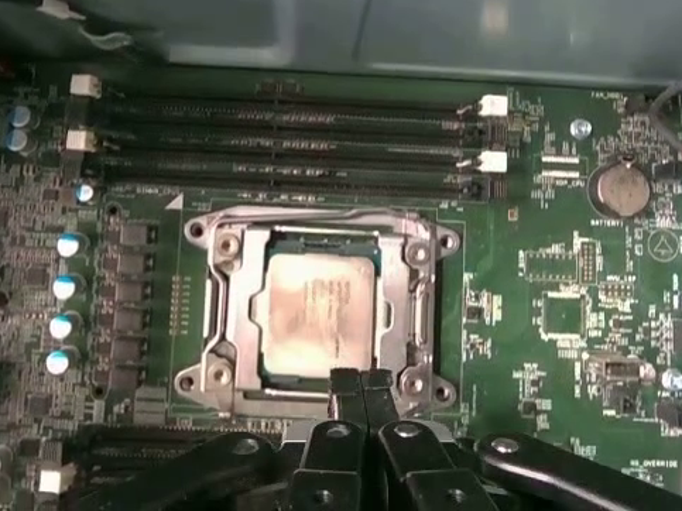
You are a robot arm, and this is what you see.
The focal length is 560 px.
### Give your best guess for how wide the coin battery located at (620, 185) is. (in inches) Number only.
0.9

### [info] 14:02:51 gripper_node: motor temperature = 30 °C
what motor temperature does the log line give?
The log gives a motor temperature of 30 °C.

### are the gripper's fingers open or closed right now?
The gripper looks closed, with its two fingertips together.

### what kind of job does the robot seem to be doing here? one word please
assembly

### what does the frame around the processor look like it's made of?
It looks like it's made of silvery metal.

